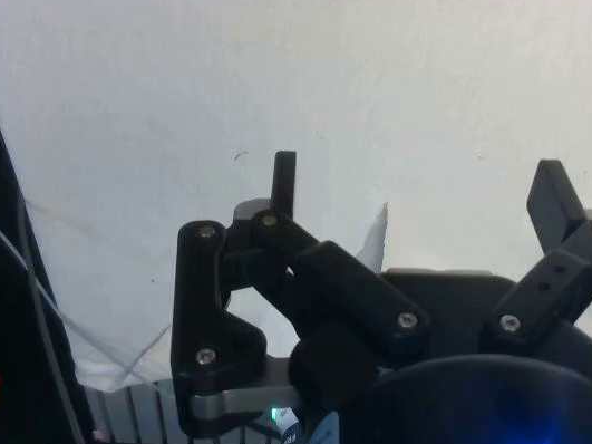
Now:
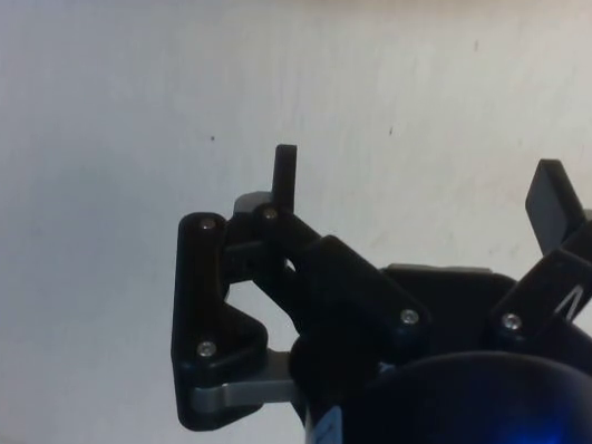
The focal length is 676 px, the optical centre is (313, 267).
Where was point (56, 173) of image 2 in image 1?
out of view
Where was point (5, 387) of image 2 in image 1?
[45, 172]
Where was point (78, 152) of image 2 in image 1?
out of view
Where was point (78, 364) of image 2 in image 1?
[99, 146]
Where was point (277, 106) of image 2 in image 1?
out of view
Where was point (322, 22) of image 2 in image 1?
out of view
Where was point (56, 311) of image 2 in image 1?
[70, 97]
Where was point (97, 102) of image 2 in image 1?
out of view
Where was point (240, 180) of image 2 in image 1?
out of view
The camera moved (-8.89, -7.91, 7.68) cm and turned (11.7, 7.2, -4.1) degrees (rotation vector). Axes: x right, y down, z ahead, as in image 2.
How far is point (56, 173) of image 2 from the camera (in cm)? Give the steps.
Match in image 1: out of view, so can't triangulate
Estimated depth ≈ 45.6 cm
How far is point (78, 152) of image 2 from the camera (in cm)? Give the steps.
Match in image 1: out of view, so can't triangulate
Estimated depth ≈ 44.8 cm
